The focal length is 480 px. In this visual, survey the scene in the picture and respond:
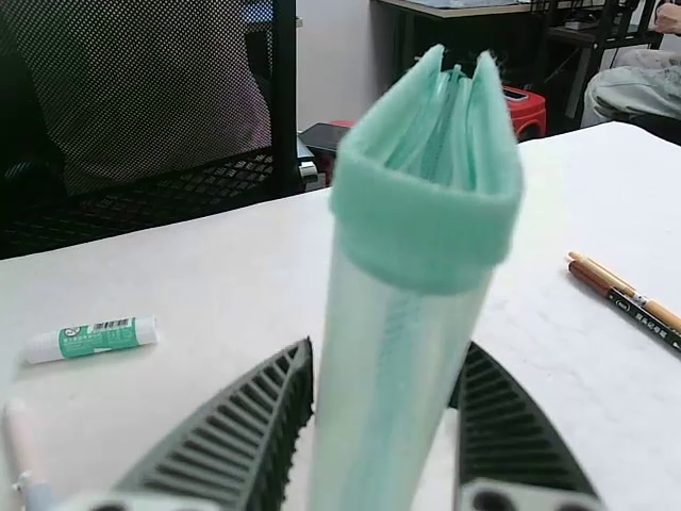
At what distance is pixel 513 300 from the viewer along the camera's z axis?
391 millimetres

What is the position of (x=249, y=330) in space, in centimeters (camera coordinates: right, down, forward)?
(-5.9, 5.8, 34.8)

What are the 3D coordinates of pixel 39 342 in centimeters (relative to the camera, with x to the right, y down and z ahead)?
(-19.7, 6.2, 32.9)

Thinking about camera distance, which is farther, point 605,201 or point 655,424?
point 605,201

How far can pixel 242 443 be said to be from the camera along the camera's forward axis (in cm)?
10.7

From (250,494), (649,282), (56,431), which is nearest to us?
(250,494)

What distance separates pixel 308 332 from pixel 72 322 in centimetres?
17.7

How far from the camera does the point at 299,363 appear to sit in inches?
5.34

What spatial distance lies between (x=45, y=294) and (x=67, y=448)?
159 millimetres

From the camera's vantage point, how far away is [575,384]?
1.064ft

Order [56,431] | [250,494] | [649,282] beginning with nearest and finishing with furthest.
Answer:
[250,494] → [56,431] → [649,282]

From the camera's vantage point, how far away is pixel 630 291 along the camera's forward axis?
0.378 m

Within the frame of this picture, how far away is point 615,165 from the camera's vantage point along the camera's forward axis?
0.593 m

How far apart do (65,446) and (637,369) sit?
0.369 m

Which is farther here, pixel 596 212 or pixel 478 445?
pixel 596 212

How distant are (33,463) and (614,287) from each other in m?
0.416

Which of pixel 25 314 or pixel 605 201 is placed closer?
pixel 25 314

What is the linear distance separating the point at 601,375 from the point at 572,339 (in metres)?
0.034

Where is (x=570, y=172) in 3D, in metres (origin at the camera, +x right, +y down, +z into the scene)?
(0.285, -0.092, 0.576)

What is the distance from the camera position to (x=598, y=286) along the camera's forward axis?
0.395m

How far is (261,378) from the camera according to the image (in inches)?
5.06

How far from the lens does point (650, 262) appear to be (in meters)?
0.436

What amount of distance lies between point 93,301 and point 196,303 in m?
0.083
